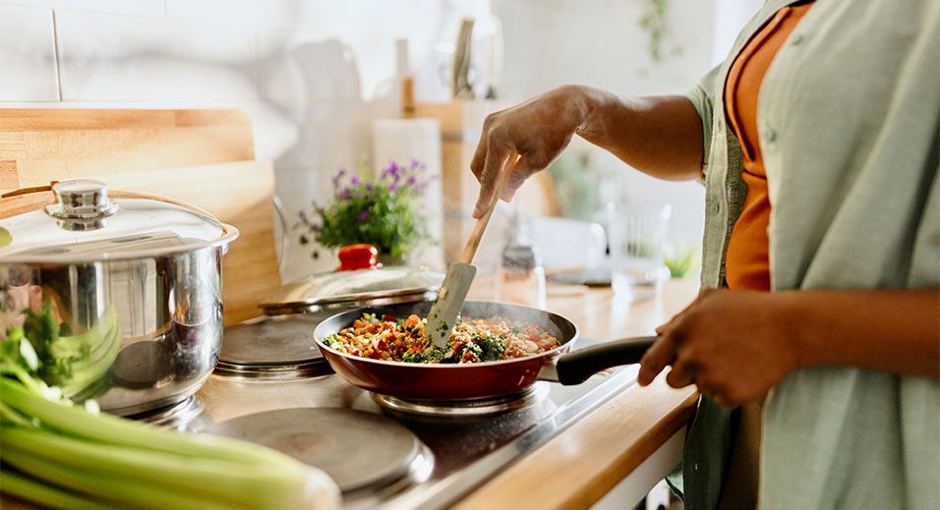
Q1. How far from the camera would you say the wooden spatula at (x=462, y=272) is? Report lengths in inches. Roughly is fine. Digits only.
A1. 46

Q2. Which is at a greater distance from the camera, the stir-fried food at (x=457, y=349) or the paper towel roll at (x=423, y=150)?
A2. paper towel roll

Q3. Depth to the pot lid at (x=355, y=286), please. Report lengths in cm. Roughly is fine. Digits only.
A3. 129

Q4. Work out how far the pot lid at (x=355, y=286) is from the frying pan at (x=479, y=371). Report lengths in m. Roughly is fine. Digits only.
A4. 0.28

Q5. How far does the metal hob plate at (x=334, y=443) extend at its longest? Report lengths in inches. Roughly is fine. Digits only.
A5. 7

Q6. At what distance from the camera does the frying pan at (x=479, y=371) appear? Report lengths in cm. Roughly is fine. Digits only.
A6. 105

